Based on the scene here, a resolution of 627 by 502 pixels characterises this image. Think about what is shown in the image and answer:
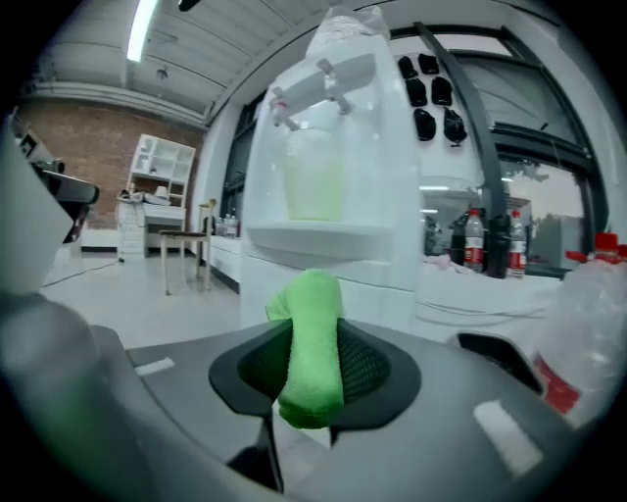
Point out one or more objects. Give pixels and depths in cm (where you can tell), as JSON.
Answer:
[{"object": "green cloth", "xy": [313, 325], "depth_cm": 8.8}, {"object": "brick wall", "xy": [89, 168]}]

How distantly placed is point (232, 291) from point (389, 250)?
1.170 meters

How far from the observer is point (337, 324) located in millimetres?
94

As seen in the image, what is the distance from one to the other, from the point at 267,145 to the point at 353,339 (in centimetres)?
34.5

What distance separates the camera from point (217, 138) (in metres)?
1.625

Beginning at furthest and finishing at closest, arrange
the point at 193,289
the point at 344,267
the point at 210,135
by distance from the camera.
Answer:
the point at 210,135
the point at 193,289
the point at 344,267

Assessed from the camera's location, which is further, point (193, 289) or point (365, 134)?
point (193, 289)

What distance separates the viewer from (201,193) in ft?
5.737

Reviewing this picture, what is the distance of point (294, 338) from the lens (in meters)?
0.089

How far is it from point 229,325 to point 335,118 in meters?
0.846

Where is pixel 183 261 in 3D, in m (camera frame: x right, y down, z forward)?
(-1.827, 0.200, 1.644)

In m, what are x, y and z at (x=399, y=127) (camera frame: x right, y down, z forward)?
(0.088, -0.125, 0.117)

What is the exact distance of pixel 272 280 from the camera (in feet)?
0.696

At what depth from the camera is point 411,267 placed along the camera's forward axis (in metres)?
0.113

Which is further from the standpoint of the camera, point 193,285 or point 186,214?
point 186,214

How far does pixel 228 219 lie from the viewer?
4.031ft

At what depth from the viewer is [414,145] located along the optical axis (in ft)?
0.358

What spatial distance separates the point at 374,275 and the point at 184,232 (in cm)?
113.6
